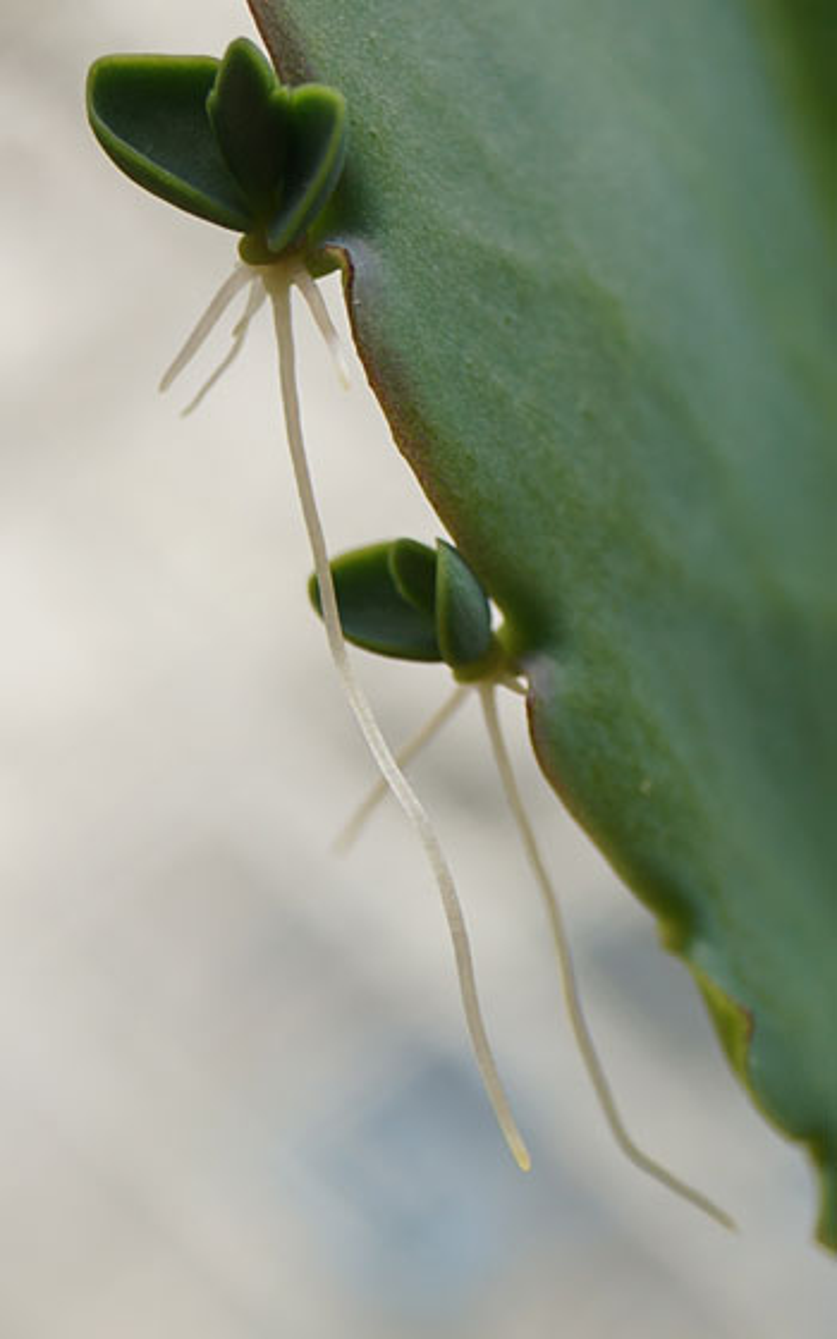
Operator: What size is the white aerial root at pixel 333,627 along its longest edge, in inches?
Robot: 1.0 in
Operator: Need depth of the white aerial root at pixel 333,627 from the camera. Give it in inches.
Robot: 3.0 in
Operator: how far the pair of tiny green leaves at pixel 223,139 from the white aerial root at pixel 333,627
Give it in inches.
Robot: 0.5 in
